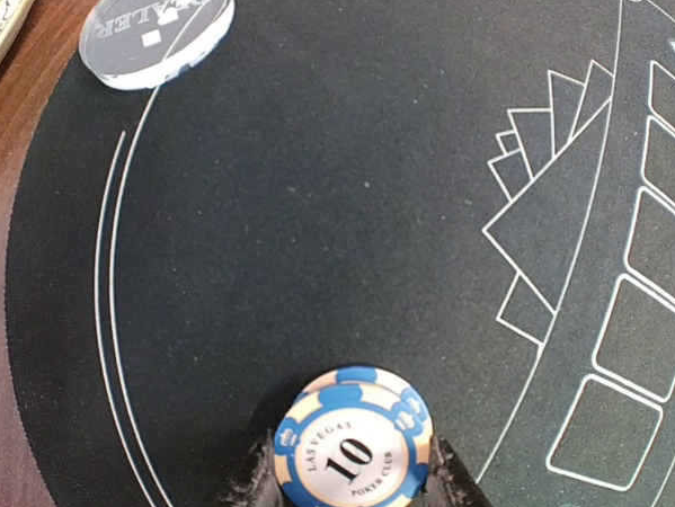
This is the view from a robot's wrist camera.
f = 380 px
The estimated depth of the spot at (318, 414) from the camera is 8.4 centimetres.
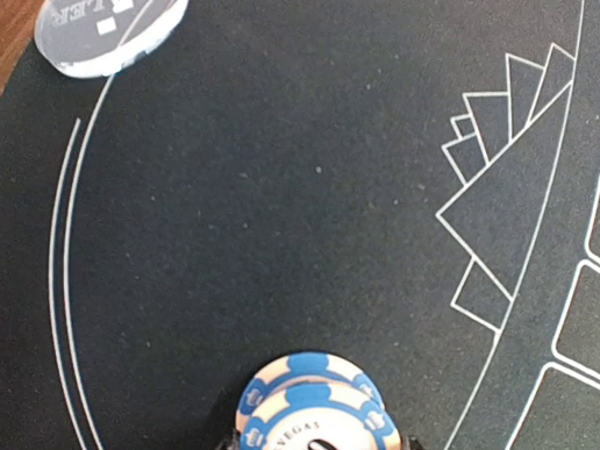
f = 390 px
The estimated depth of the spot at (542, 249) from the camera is 10.5 centimetres.
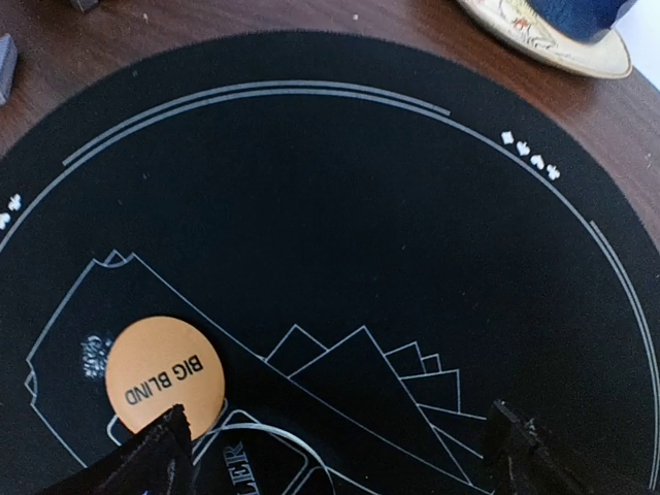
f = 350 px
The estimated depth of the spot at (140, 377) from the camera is 11.0 centimetres.
